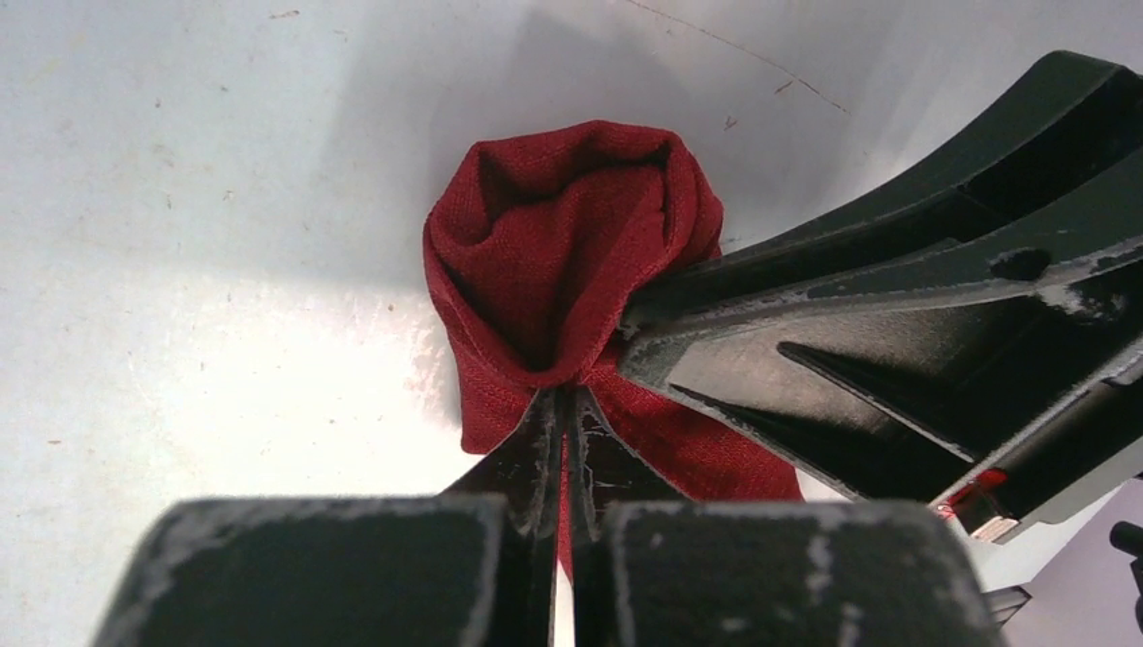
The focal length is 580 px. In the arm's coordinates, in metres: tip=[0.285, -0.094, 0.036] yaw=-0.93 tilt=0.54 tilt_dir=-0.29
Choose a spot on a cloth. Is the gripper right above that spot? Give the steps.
Cloth: at (577, 209)
Spot straight below the gripper: (527, 340)
Offset right in the picture ≈ 0.008 m
Offset up in the picture ≈ 0.045 m
Picture right, in the arm's axes = (cos(yaw), sin(yaw)) = (cos(-0.93), sin(-0.93)) = (0.598, -0.802)
Picture up, in the arm's axes = (-sin(yaw), cos(yaw)) = (0.802, 0.598)
Move = offset right · picture right + offset up · picture up = 0.008 · (0.598, -0.802) + 0.045 · (0.802, 0.598) = (0.041, 0.020) m
New position = tip + move = (0.285, -0.094) + (0.041, 0.020) = (0.326, -0.074) m
Length of the move = √(0.041² + 0.020²) = 0.046 m
Lined up (within 0.02 m)? 0.046 ≥ 0.02, so no
